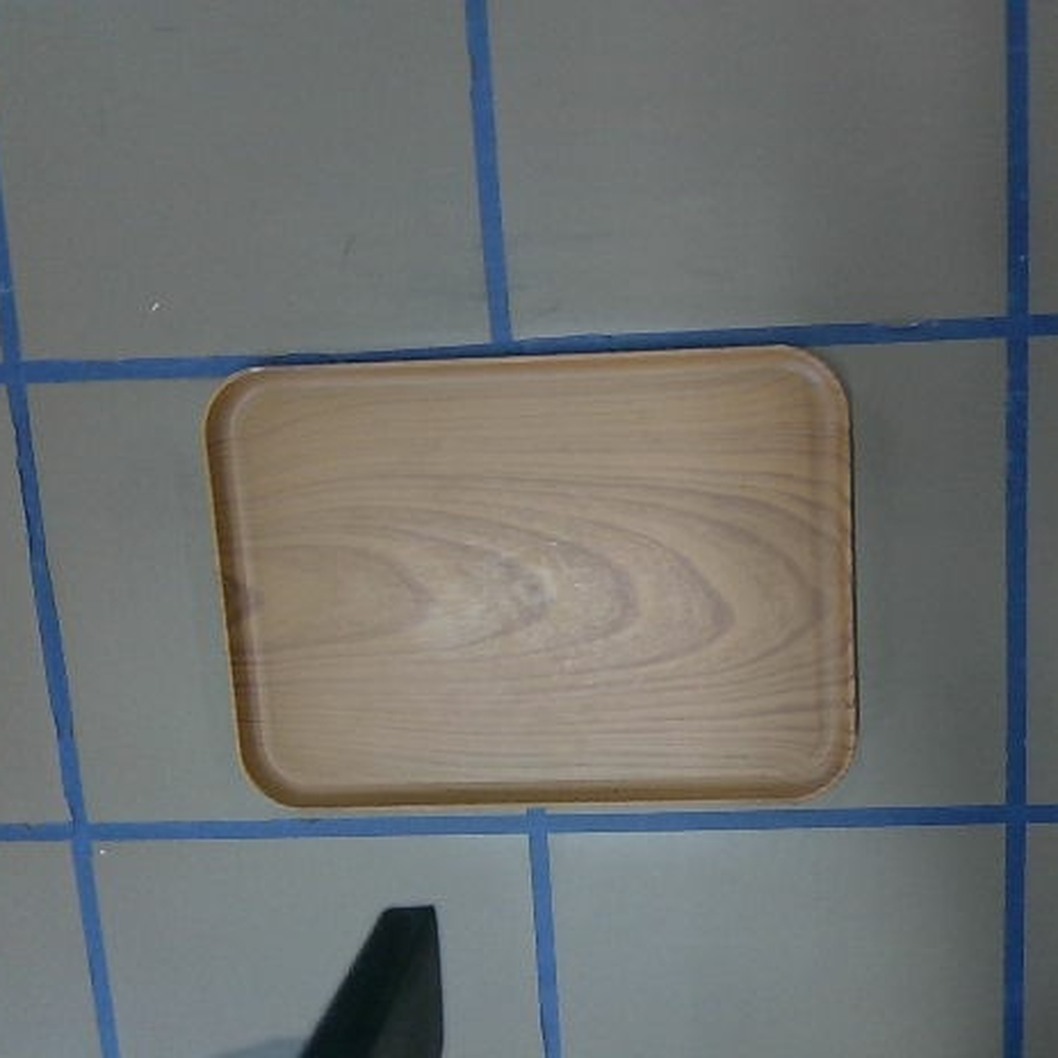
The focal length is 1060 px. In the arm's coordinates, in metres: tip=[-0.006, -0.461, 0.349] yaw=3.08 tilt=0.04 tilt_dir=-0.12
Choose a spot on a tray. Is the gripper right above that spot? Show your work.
Tray: at (521, 580)
Where the gripper would land: (735, 586)
Error right in the image ~ -0.106 m
Error up in the image ~ 0.006 m
Image right, in the arm's axes = (cos(yaw), sin(yaw)) = (cos(3.08), sin(3.08)) = (-0.998, 0.062)
Image up, in the arm's axes = (-sin(yaw), cos(yaw)) = (-0.062, -0.998)
Move = error right * image right + error up * image up = -0.106 * (-0.998, 0.062) + 0.006 * (-0.062, -0.998) = (0.105, -0.013) m
Goal = tip + move = (-0.006, -0.461) + (0.105, -0.013) = (0.099, -0.474) m
Distance to move = sqrt(0.105**2 + (-0.013)**2) = 0.106 m
Lined up (within 0.02 m)? 0.106 >= 0.02, so no
